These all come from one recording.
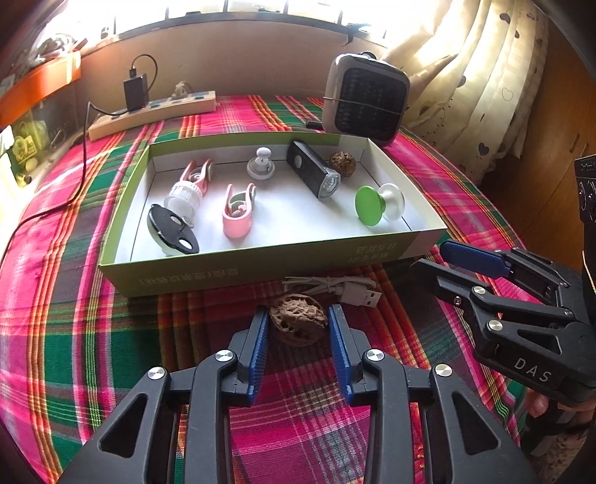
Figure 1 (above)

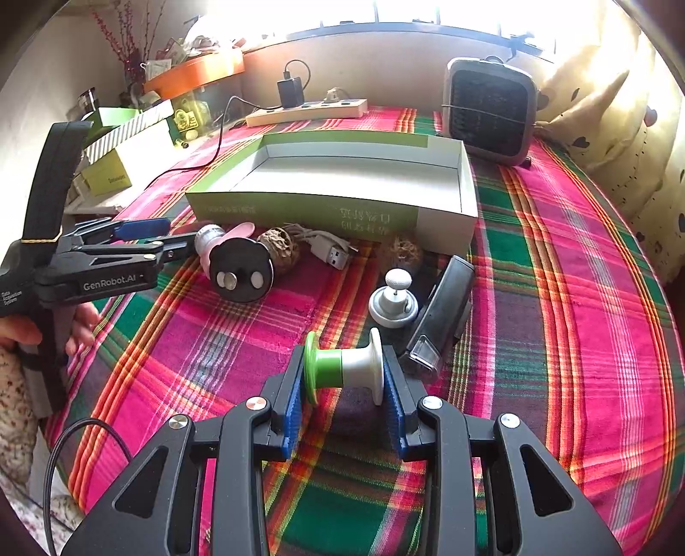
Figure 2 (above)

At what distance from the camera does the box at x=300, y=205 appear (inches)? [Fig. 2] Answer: approximately 6.9 in
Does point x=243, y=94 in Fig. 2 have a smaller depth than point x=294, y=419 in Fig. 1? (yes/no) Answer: no
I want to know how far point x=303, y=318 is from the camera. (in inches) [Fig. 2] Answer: approximately 5.9 in
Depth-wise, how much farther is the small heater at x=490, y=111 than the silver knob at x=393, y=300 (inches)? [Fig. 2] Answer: approximately 3.5 in
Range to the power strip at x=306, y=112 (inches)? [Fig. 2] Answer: approximately 16.8 in
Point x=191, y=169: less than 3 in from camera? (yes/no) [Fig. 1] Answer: no
